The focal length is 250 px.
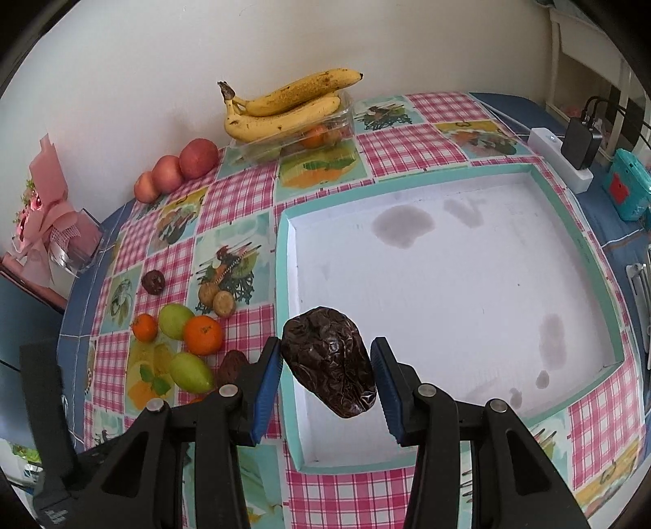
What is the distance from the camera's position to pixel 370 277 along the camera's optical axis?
0.708 feet

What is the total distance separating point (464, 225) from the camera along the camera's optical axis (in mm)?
212

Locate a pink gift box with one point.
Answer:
(53, 228)

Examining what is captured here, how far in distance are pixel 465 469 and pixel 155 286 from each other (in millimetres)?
372

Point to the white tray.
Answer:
[594,261]

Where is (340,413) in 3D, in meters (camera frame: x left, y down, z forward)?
(-0.008, 0.064, 0.107)

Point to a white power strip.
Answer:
[560, 161]

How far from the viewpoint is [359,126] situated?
0.347 m

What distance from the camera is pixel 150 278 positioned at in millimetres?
270

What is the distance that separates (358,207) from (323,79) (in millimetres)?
215

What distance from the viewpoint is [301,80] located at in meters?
0.277

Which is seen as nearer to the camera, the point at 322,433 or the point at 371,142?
the point at 322,433

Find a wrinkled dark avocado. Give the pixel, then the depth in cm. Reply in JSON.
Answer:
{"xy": [328, 360], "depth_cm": 9.7}

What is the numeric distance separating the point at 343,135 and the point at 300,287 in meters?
0.240

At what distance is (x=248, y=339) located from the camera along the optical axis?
0.226 meters

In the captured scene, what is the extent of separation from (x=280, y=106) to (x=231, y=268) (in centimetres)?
24.8

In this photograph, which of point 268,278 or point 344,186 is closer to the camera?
point 268,278

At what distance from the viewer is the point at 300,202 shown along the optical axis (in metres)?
0.281

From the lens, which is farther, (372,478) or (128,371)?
(128,371)

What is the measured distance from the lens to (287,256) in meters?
0.233

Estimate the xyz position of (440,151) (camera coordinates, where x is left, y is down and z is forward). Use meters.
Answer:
(-0.147, -0.162, 0.260)
